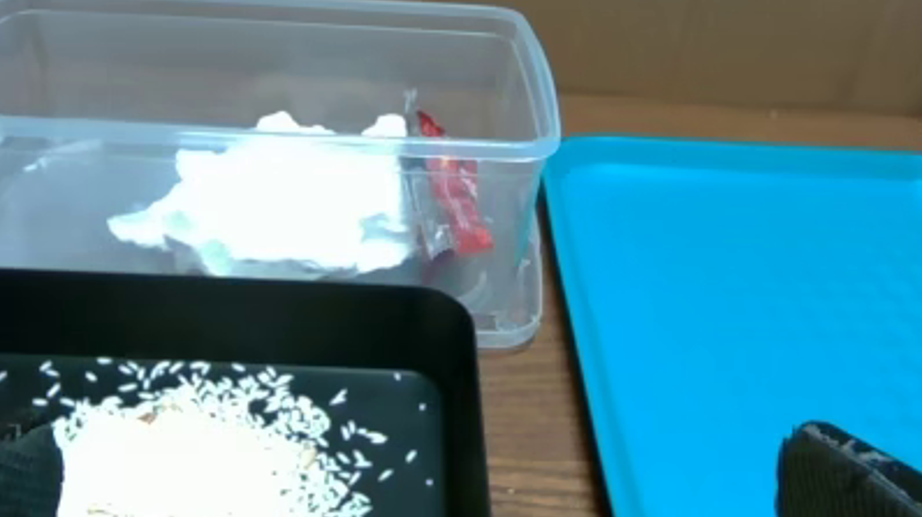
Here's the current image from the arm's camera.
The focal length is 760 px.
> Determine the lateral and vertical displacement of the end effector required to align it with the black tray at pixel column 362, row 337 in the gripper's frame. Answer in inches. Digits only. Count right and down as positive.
(-1.0, 5.1)
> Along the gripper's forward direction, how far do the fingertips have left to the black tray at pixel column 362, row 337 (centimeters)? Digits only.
19.2
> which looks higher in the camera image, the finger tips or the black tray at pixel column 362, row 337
the black tray at pixel column 362, row 337
